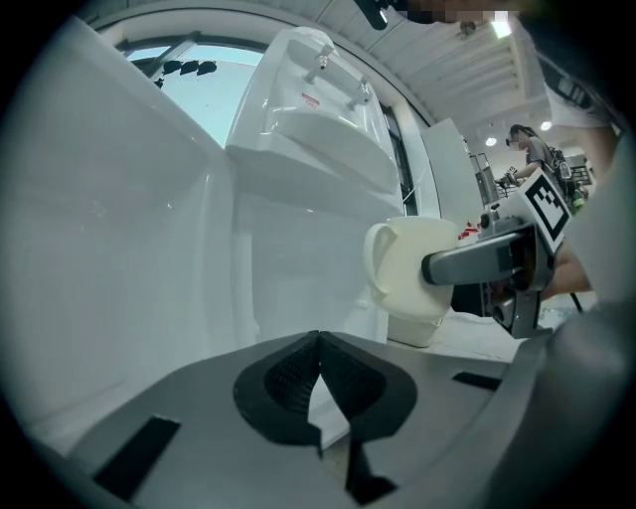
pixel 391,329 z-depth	0.538 meters
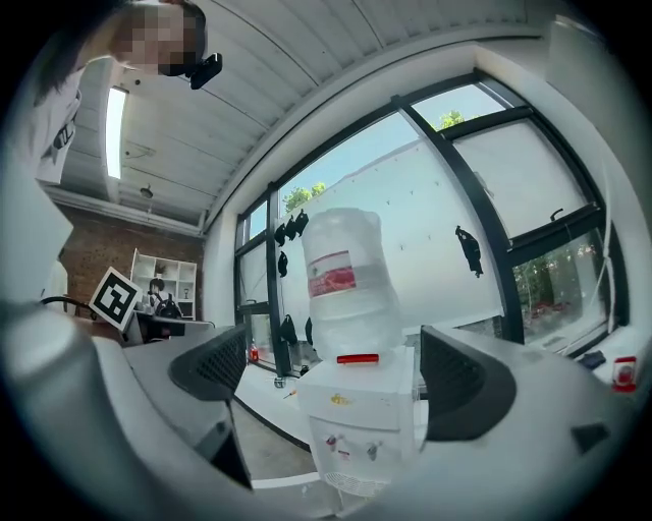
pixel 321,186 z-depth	1.474 meters
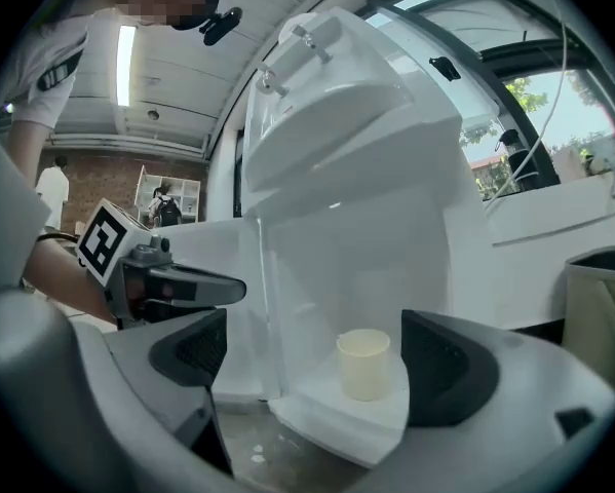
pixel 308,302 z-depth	0.301 meters
